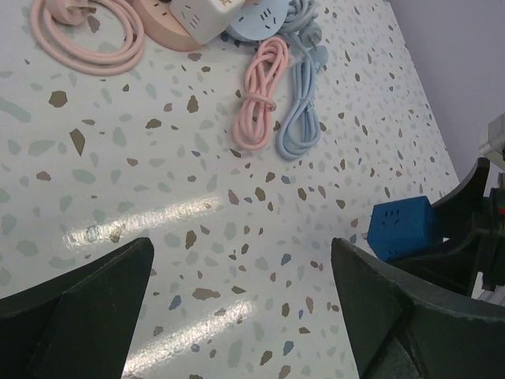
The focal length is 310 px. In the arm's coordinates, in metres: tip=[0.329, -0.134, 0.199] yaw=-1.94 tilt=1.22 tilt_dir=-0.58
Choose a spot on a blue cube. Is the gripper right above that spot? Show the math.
Blue cube: pixel (404, 228)
Where the gripper would land: (149, 269)
Error right in the picture ≈ 0.217 m
Error up in the picture ≈ 0.041 m
Picture right, in the arm's axes = (cos(yaw), sin(yaw)) = (cos(-1.94), sin(-1.94)) = (-0.361, -0.933)
Picture up, in the arm's axes = (-sin(yaw), cos(yaw)) = (0.933, -0.361)
Move = error right * picture right + error up * picture up = 0.217 * (-0.361, -0.933) + 0.041 * (0.933, -0.361) = (-0.040, -0.217) m
New position = tip + move = (0.329, -0.134) + (-0.040, -0.217) = (0.289, -0.351) m
Length of the move = sqrt((-0.040)^2 + (-0.217)^2) = 0.221 m
Lined up (within 0.02 m)? 0.221 >= 0.02, so no
